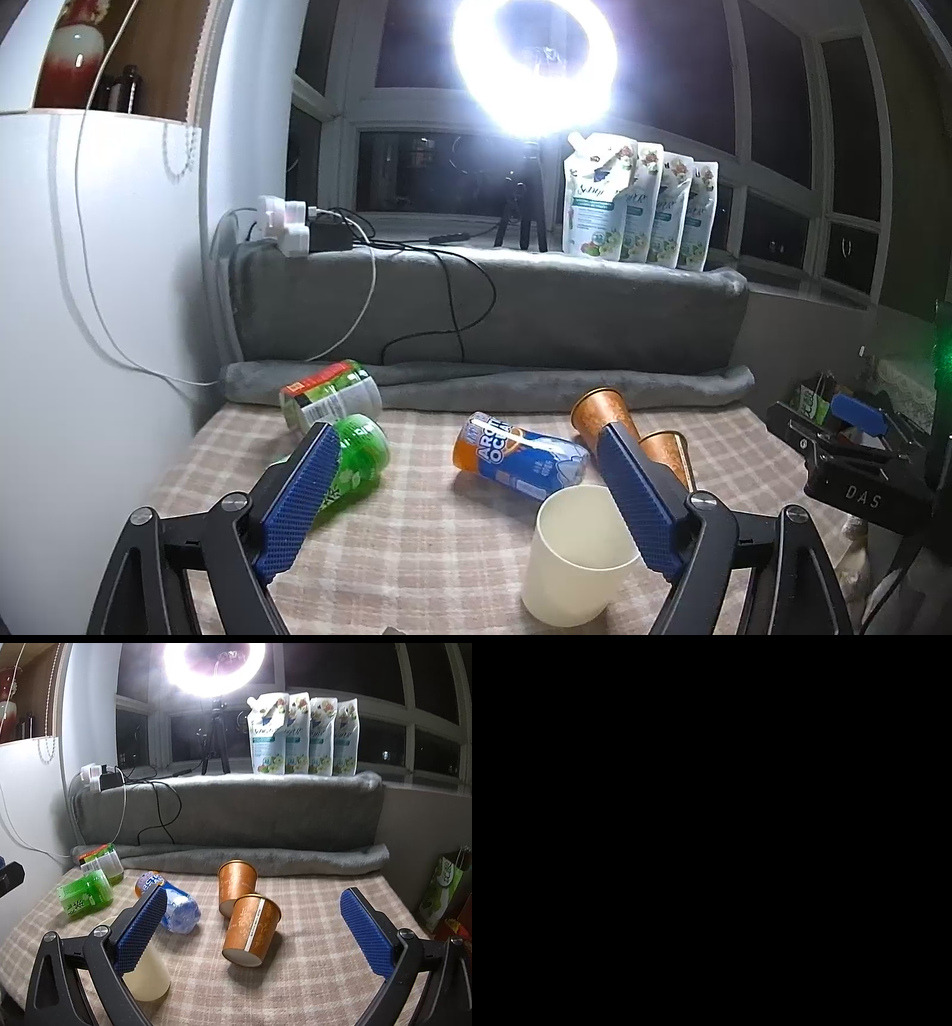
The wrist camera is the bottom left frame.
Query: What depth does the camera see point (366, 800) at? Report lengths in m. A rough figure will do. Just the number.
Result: 0.40
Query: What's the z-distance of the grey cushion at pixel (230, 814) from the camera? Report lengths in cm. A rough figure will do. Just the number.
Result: 45
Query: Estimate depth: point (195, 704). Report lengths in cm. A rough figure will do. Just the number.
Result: 103
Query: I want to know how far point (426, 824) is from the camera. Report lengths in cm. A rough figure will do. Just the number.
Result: 39
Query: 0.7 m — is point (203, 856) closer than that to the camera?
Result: Yes.
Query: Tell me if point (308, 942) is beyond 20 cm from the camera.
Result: Yes.
